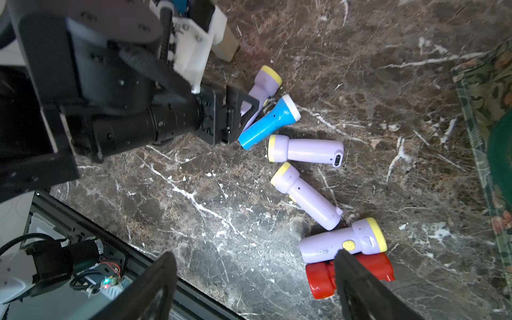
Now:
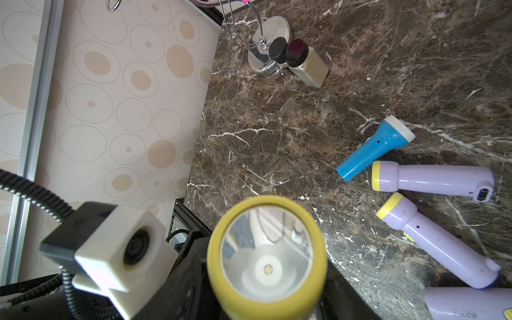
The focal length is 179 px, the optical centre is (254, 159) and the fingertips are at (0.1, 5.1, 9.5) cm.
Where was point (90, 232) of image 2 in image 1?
out of view
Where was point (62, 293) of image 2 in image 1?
out of view
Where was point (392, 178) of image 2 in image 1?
[283, 149]
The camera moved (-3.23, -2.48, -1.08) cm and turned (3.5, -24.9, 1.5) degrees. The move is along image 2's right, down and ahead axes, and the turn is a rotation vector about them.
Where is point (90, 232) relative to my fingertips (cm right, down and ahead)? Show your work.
In image 1: out of view, so can't triangulate
Depth: about 9.1 cm
Right of the camera: about -8.3 cm
Down from the camera: about 3.5 cm
From the fingertips = (right, down, depth) - fingertips = (-8.3, 3.5, 9.1) - (0.1, 5.1, 9.5) = (-8.4, -1.6, -0.4) cm
Between the fingers? no
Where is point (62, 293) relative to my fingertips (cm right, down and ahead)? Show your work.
In image 1: out of view, so can't triangulate
Depth: about 14.6 cm
Right of the camera: about -15.7 cm
Down from the camera: about 10.2 cm
From the fingertips = (right, down, depth) - fingertips = (-15.7, 10.2, 14.6) - (0.1, 5.1, 9.5) = (-15.8, 5.1, 5.1) cm
Between the fingers? no
